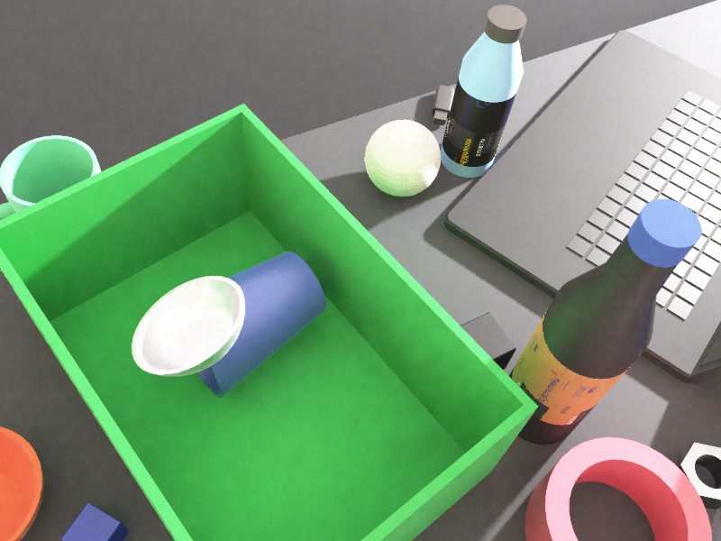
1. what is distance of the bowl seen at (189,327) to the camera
464 millimetres
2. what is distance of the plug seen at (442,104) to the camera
699 millimetres
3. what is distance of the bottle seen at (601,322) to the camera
397 millimetres
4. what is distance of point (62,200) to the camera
468 millimetres
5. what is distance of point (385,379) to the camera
541 millimetres
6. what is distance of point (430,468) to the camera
506 millimetres
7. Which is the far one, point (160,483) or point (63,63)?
point (63,63)
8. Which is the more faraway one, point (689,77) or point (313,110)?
point (313,110)
